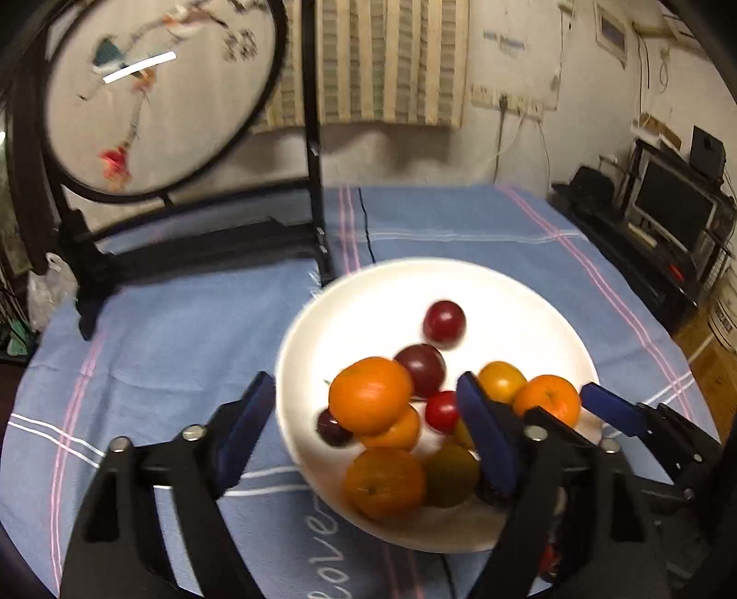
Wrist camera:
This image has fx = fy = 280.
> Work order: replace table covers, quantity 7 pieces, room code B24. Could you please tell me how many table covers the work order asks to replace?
The work order asks for 7 pieces to be replaced.
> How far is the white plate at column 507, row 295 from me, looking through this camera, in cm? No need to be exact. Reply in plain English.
From the lens, the white plate at column 507, row 295 is about 26cm away.
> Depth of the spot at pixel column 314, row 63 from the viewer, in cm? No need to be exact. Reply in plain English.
The range from the camera to the spot at pixel column 314, row 63 is 19cm.
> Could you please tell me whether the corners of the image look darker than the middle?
Yes, the corners are dark, with black curved edges visible around the view.
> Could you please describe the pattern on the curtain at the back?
The curtain has vertical stripes in beige and darker tones.
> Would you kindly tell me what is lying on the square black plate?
The plate is actually round and white; it holds fruit.
